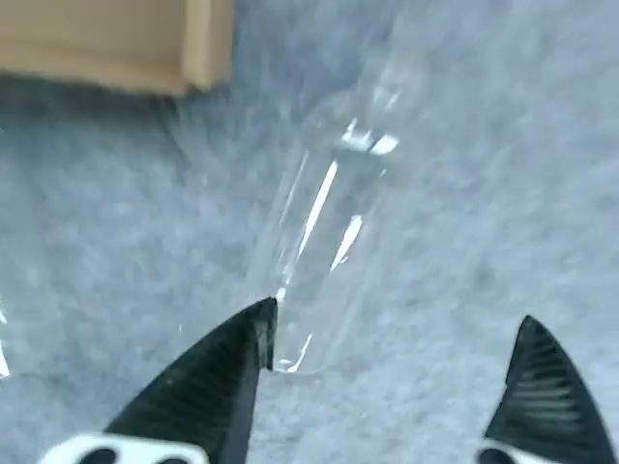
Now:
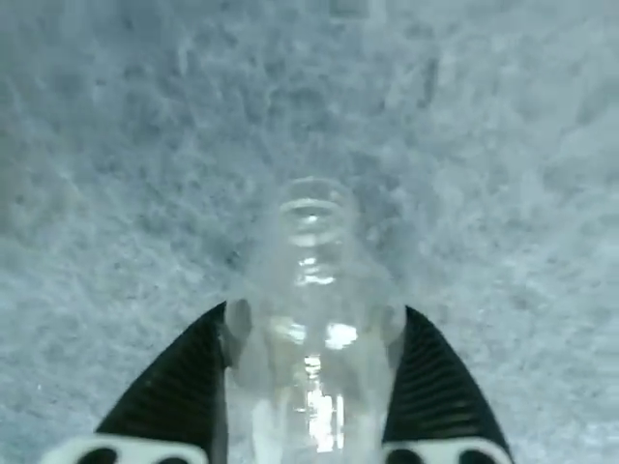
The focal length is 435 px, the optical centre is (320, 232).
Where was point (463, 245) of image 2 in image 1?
[568, 158]
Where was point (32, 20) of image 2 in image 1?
out of view
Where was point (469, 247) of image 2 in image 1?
[572, 160]
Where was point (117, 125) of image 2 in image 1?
[335, 71]
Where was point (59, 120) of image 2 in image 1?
[291, 68]
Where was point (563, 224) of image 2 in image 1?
out of view
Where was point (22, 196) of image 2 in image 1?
[239, 132]
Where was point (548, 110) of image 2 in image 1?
out of view
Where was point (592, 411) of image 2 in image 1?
out of view
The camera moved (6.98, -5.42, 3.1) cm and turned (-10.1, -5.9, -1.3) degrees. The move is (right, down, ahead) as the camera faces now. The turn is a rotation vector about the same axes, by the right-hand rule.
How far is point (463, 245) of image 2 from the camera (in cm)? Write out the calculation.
In image 1: (568, 158)
Lens distortion: small
With the camera's turn undone = (568, 158) rotated by (10.1, 5.9, 1.3) degrees = (648, 74)
Shift in x = 648 - 463 = 185 px
Pixels from centre = 648 - 320 = 328 px
Depth = (focal length * move right - pixels from centre * move ahead) / shift = (435 * 6.98 - 328 * 3.1) / 185 = (3036.3 - 1016.8) / 185 = 2019.5 / 185 = 10.9 cm
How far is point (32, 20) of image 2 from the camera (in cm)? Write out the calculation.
In image 1: out of view, so can't triangulate
Depth ≈ 9.3 cm
